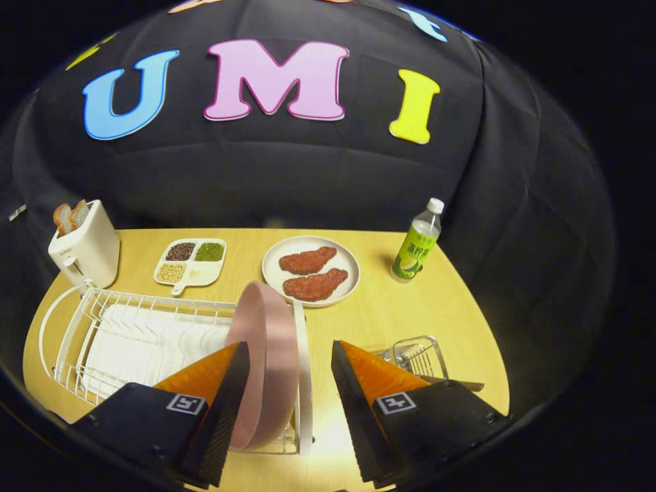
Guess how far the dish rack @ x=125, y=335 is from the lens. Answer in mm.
239mm.
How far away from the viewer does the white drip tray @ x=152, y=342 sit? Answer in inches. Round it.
10in.
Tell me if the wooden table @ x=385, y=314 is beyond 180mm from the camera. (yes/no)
Yes.
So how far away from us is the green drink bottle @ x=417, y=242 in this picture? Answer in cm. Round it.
41cm.
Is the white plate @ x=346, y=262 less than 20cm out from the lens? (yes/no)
No.
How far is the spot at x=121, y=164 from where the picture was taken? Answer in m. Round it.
0.37m.
